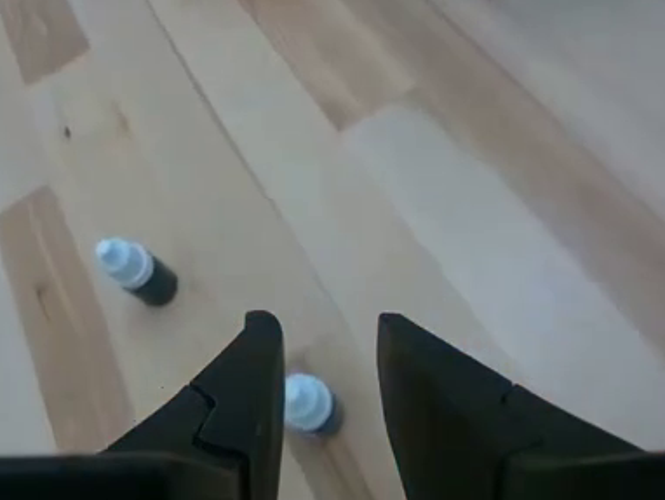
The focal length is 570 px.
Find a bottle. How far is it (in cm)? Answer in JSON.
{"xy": [133, 267], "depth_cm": 22.5}
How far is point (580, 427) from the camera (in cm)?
6.3
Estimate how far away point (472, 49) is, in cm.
26.7
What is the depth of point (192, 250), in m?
0.26
